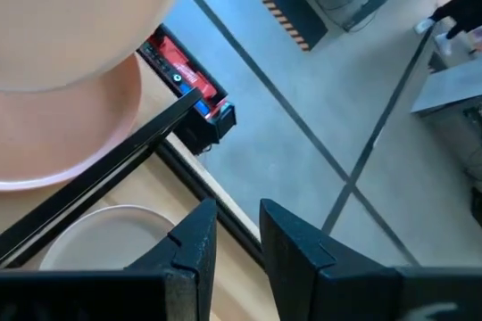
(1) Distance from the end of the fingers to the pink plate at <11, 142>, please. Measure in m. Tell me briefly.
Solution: 0.188 m away.
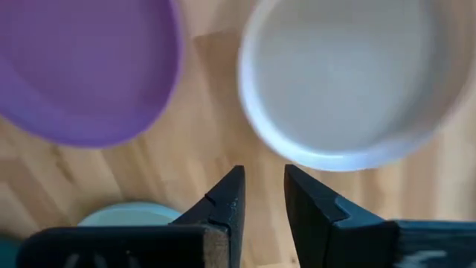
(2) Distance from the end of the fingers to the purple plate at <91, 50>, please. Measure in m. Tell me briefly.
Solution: 0.199 m away.
